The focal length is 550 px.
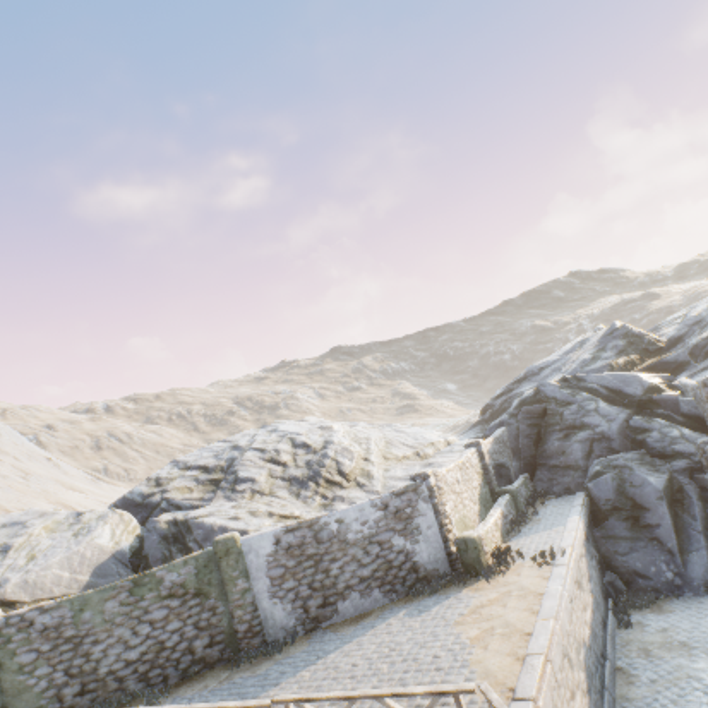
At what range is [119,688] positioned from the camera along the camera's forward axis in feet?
46.5

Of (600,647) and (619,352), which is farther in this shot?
(619,352)

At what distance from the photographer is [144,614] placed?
14565 mm

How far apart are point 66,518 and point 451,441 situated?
18.7m

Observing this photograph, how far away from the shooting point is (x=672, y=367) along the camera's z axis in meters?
27.0

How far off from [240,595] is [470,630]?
6.38 metres

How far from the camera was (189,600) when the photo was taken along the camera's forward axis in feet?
48.4

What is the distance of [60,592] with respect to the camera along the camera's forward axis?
653 inches

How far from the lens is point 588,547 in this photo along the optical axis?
17.5 metres

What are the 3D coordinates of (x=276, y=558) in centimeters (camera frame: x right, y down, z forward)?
(-211, 575, 1520)

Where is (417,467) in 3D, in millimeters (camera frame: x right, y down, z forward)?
(2936, 5229, 24546)

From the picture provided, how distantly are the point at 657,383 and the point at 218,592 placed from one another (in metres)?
19.1

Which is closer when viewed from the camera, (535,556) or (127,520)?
(535,556)

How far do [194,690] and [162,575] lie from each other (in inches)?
117

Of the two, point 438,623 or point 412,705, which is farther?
point 438,623

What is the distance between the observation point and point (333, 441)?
25.9 m

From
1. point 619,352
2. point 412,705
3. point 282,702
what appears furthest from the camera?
point 619,352

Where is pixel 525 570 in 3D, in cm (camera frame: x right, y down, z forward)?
(474, 599, 1455)

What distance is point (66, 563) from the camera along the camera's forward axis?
1720 centimetres

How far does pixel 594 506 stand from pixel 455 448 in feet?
27.5

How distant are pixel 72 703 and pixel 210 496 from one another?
912 centimetres

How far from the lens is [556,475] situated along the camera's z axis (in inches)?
895

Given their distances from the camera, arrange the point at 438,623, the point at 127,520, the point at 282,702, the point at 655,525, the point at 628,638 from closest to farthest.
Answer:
the point at 282,702 → the point at 438,623 → the point at 628,638 → the point at 655,525 → the point at 127,520
